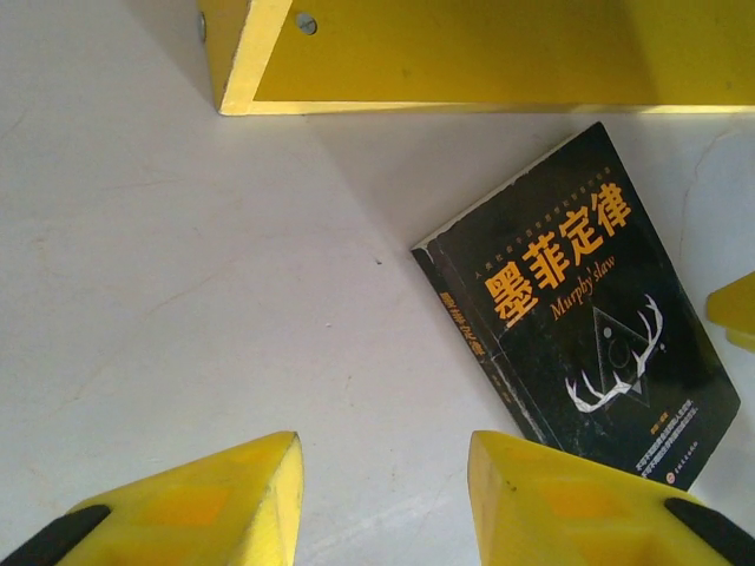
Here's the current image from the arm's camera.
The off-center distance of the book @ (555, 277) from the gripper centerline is 91 millimetres to the right.
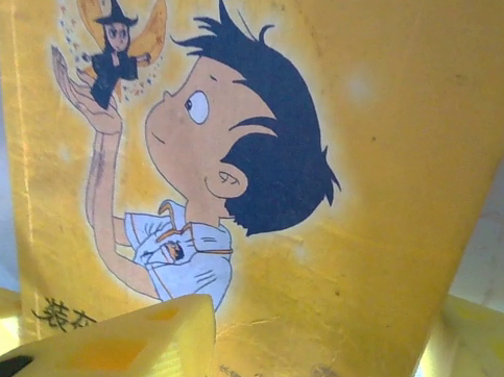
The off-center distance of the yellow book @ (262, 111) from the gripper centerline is 12 millimetres to the left.
